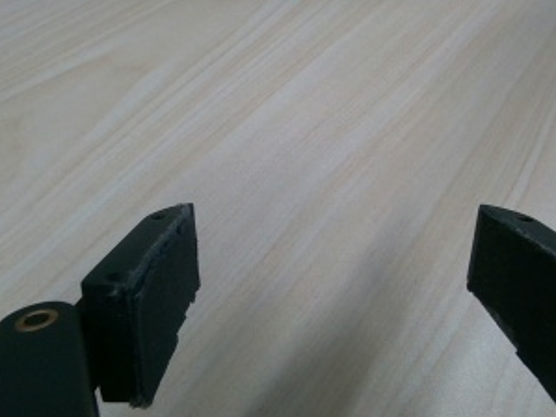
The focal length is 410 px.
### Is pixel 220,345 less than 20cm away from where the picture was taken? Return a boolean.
true

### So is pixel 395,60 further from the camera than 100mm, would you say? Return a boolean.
true

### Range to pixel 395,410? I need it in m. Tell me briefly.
From the lens, pixel 395,410 is about 0.121m away.

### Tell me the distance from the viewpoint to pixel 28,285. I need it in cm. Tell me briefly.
From the viewpoint of this photo, pixel 28,285 is 13.3cm away.

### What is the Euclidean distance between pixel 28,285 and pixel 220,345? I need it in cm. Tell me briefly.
The distance of pixel 28,285 from pixel 220,345 is about 6.4cm.

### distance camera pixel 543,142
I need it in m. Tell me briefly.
Pixel 543,142 lies at roughly 0.175m from the camera.

